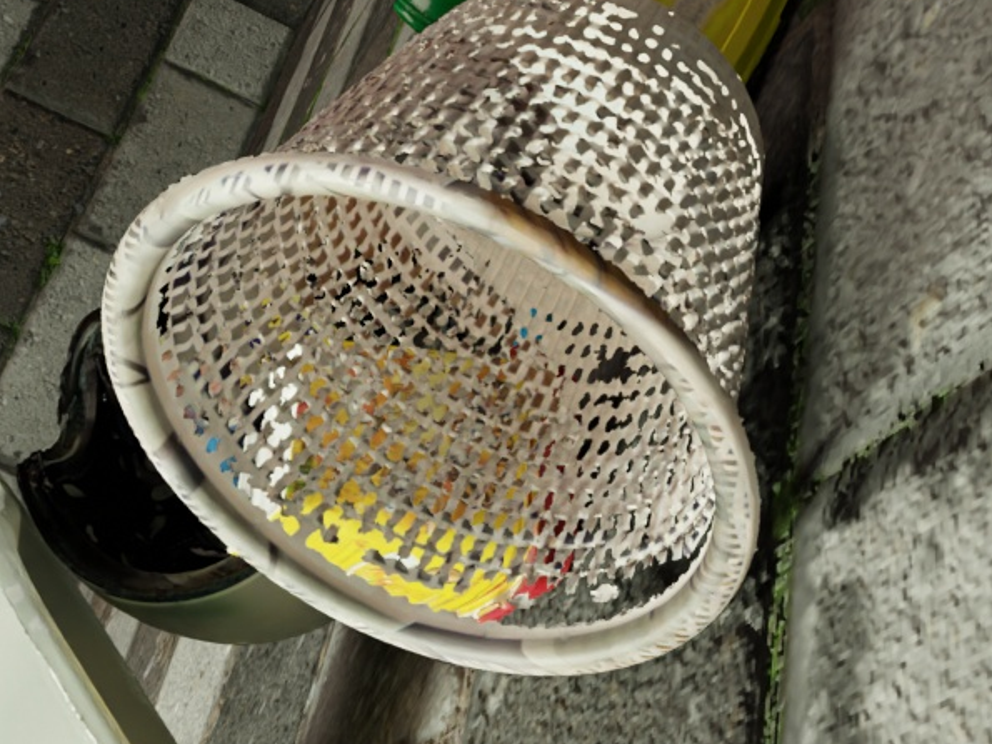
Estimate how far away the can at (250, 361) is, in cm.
73.6
